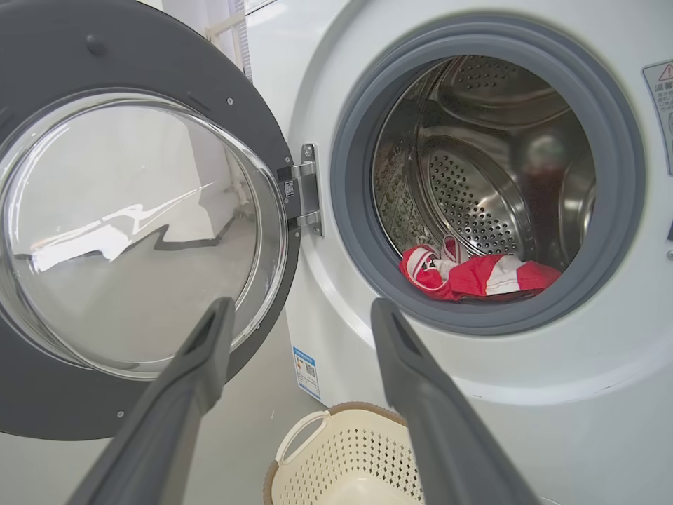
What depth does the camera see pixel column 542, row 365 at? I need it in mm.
It's about 396 millimetres away.
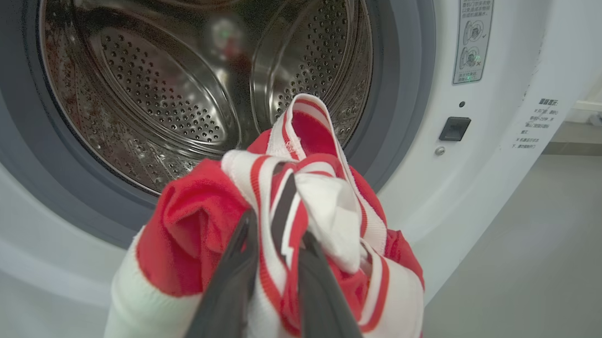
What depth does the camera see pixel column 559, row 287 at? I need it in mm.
It's about 725 millimetres away.
